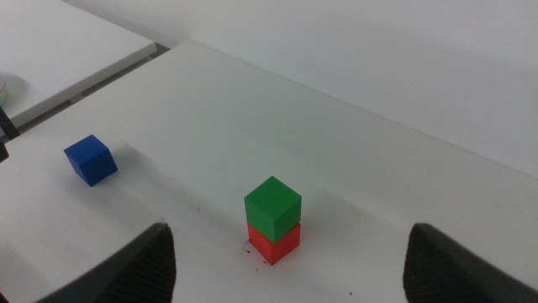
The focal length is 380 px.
Tearing strips off a print of this image starting at its top, which of the blue cube at (91, 158) or the red cube at (275, 241) is torn away first?
[a] the red cube [b] the blue cube
b
From the viewpoint of someone looking back toward the camera, is the red cube at (275, 241) left of the blue cube at (91, 158)?
[a] yes [b] no
a
If a robot misplaced the blue cube at (91, 158) onto the green cube at (272, 207)'s location, which direction in the image fixes it, right or left?
[a] left [b] right
a
